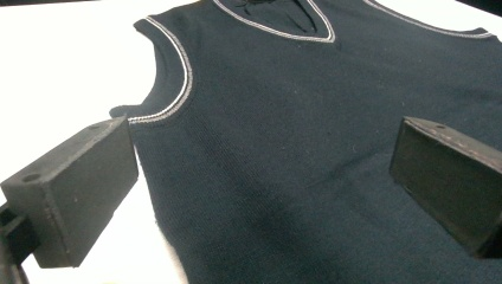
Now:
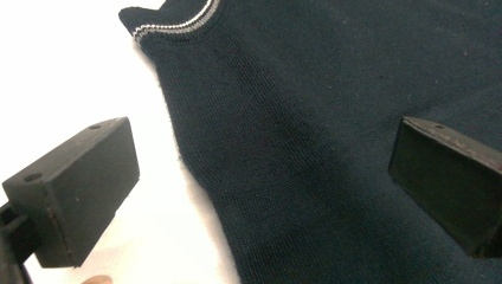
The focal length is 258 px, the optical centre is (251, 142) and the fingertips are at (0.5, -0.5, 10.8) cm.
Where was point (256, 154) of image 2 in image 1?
[219, 212]
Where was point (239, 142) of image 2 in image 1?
[205, 204]
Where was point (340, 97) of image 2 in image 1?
[292, 155]
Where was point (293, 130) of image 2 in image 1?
[248, 189]
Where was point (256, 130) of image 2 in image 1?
[219, 192]
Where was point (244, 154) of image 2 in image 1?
[209, 213]
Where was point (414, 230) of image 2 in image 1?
[356, 264]
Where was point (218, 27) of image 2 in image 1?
[189, 111]
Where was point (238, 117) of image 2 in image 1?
[205, 183]
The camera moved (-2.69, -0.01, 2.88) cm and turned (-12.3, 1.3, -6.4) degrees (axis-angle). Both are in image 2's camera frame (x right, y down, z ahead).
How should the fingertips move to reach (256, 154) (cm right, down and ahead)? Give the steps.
In image 1: (219, 212)
Lens distortion: small
Without the rotation = (219, 212) rotated by (12.3, -1.3, 6.4) degrees = (210, 151)
Disparity in x = 210 - 256 = -46 px
Pixels from centre = 210 - 251 = -41 px
Depth = (focal length * move right - pixels from centre * move ahead) / disparity = (258 * (-2.69) - (-41) * 2.88) / (-46) = (-694.02 - (-118.08)) / (-46) = -575.94 / (-46) = 12.5 cm
Right of the camera = (x - centre x) * depth / focal length = (256 - 251) * 12.5 / 258 = 0.2 cm
Down from the camera = (y - centre y) * depth / focal length = (154 - 142) * 12.5 / 258 = 0.6 cm
From the fingertips = (right, down, depth) - fingertips = (0.2, 0.6, 12.5) - (0.5, -0.5, 10.8) = (-0.3, 1.1, 1.7) cm
Would closing now pinch that exact spot? maybe
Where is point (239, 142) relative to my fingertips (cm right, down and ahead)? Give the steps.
In image 1: (205, 204)
Lens distortion: small
Without the rotation = (205, 204) rotated by (12.3, -1.3, 6.4) degrees = (197, 142)
Disparity in x = 197 - 239 = -42 px
Pixels from centre = 197 - 251 = -54 px
Depth = (focal length * move right - pixels from centre * move ahead) / disparity = (258 * (-2.69) - (-54) * 2.88) / (-42) = (-694.02 - (-155.52)) / (-42) = -538.5 / (-42) = 12.8 cm
Right of the camera = (x - centre x) * depth / focal length = (239 - 251) * 12.8 / 258 = -0.6 cm
Down from the camera = (y - centre y) * depth / focal length = (142 - 142) * 12.8 / 258 = 0.0 cm
From the fingertips = (right, down, depth) - fingertips = (-0.6, 0.0, 12.8) - (0.5, -0.5, 10.8) = (-1.1, 0.5, 2.0) cm
Would closing now pinch that exact spot? no
